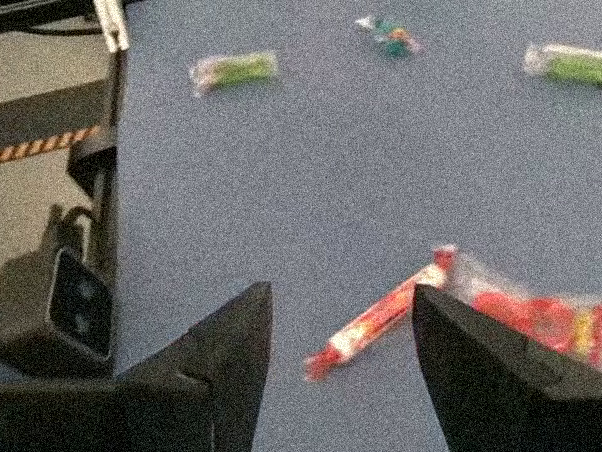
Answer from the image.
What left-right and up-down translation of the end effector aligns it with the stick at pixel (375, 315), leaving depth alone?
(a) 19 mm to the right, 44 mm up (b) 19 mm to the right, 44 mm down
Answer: b
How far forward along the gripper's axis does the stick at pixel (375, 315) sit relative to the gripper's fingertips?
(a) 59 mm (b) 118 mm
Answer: a
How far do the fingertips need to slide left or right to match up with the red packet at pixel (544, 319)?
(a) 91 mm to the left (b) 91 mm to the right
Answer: b
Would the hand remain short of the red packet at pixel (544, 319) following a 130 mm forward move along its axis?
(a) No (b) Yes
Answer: a
